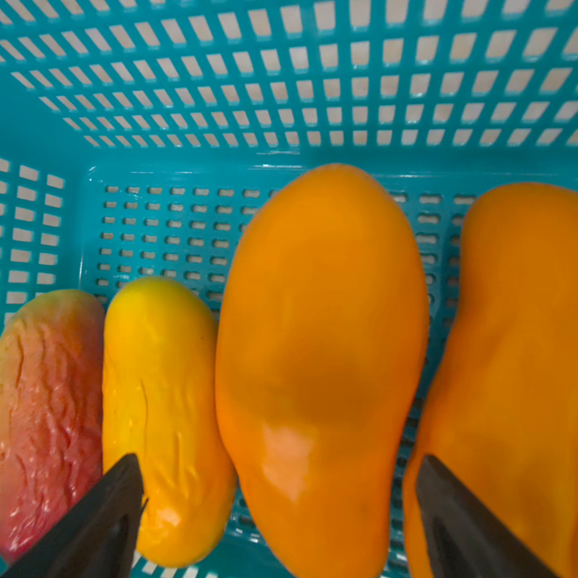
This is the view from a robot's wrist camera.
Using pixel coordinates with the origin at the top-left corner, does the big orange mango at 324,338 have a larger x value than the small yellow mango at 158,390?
yes

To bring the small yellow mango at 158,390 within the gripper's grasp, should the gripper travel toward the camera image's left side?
yes

